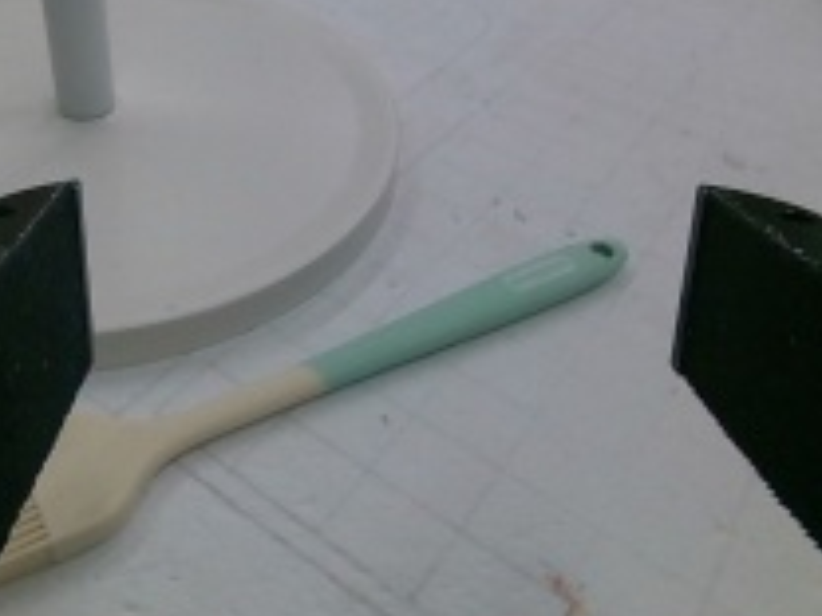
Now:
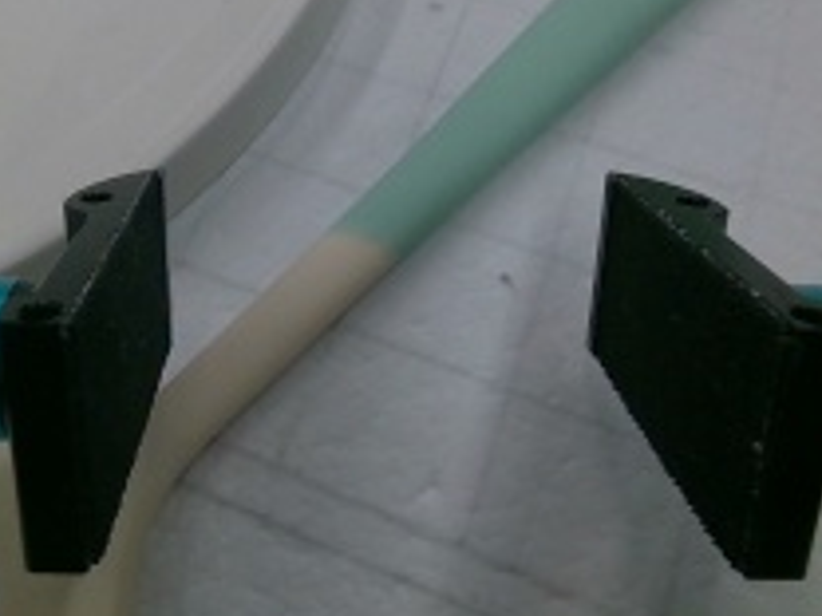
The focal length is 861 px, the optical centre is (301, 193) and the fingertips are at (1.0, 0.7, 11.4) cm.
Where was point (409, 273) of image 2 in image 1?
[332, 400]
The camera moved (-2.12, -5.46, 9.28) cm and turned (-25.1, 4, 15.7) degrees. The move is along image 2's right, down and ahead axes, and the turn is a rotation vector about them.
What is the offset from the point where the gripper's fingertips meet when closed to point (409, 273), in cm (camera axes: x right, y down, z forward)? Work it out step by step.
Same point in image 1: (332, 400)
Lens distortion: small
Corrected for the turn = (332, 400) rotated by (25.1, -4, -15.7) degrees = (274, 13)
Disparity in y = 13 - 273 = -260 px
Pixels from centre = 13 - 193 = -180 px
Depth = (focal length · move down - pixels from centre · move ahead) / disparity = (861 · (-5.46) - (-180) · 9.28) / (-260) = (-4701.06 - (-1670.4)) / (-260) = -3030.66 / (-260) = 11.7 cm
Right of the camera = (x - centre x) · depth / focal length = (409 - 301) · 11.7 / 861 = 1.5 cm
Down from the camera = (y - centre y) · depth / focal length = (273 - 193) · 11.7 / 861 = 1.1 cm
From the fingertips = (right, down, depth) - fingertips = (1.5, 1.1, 11.7) - (1.0, 0.7, 11.4) = (0.5, 0.4, 0.3) cm
Between the fingers? yes
